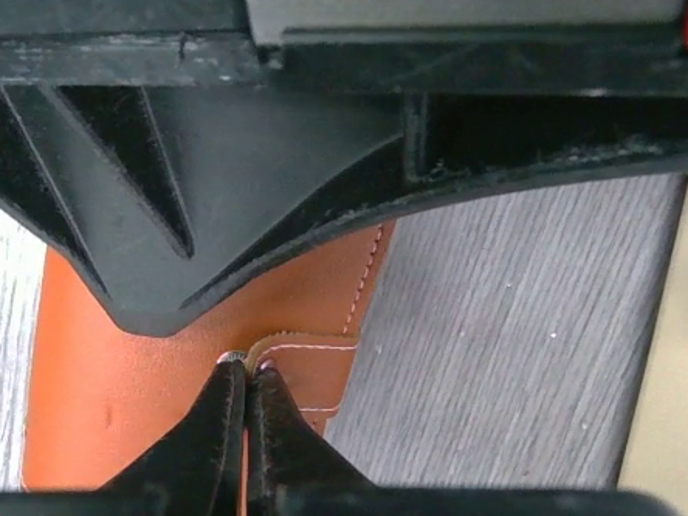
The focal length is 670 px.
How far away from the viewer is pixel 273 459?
0.287 ft

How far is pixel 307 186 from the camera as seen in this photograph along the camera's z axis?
9.5 centimetres

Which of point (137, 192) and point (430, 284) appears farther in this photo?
point (430, 284)

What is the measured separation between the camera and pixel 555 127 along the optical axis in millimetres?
70

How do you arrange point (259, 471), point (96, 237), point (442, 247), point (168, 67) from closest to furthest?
point (168, 67)
point (259, 471)
point (96, 237)
point (442, 247)

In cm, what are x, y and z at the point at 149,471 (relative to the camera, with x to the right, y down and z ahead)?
(-2.5, 2.7, 8.1)

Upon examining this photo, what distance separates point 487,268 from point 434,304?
0.054 ft

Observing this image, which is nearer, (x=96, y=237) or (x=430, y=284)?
(x=96, y=237)

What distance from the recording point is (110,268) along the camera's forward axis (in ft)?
0.383

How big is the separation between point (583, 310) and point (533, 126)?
13.4 centimetres

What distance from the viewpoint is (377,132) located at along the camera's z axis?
0.085m

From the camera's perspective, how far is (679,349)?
0.180 metres

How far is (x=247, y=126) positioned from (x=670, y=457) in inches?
5.94

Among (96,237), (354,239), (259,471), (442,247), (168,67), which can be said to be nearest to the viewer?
(168,67)

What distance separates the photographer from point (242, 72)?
61mm

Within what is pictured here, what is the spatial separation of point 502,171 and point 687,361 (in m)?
0.129

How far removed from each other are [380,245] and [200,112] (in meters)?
0.067

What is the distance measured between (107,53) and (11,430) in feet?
0.494

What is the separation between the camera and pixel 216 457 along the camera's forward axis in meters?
0.088

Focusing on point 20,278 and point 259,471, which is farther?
point 20,278

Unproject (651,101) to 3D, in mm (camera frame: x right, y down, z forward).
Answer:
(28, -14, 66)

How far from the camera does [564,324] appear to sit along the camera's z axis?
0.194 m

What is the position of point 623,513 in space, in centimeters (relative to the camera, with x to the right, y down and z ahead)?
(1.4, 1.3, 3.5)
